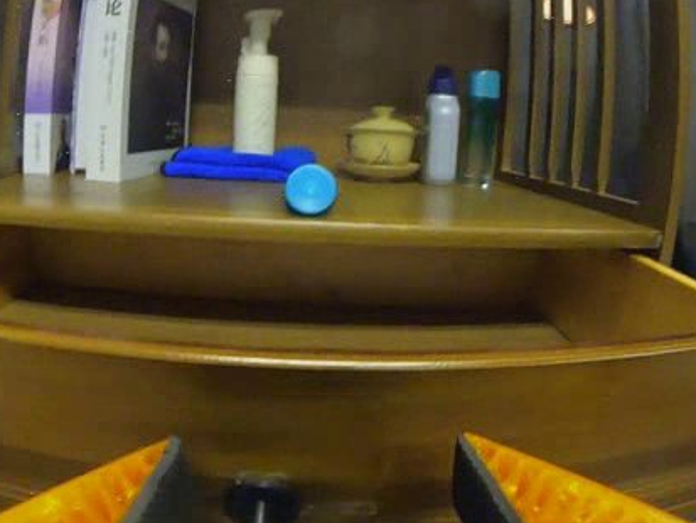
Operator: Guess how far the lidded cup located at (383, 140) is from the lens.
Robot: I'd estimate 54.1 centimeters.
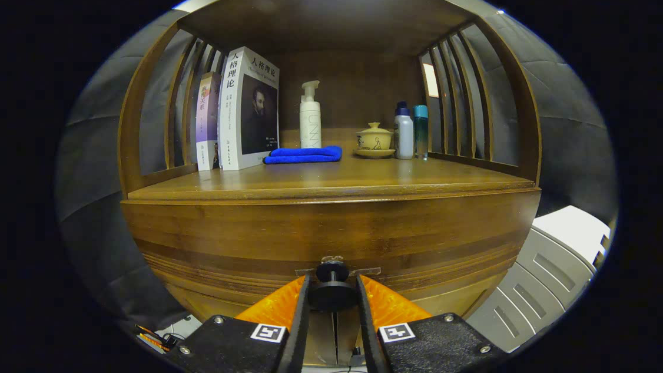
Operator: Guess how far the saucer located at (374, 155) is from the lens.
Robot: I'd estimate 36.7 centimeters.
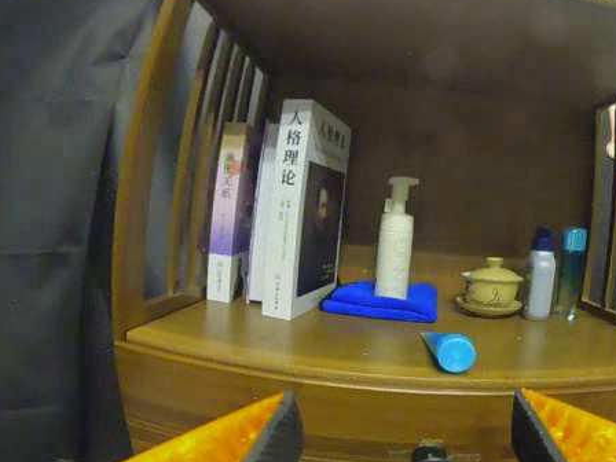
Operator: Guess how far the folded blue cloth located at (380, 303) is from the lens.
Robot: I'd estimate 51.9 centimeters.
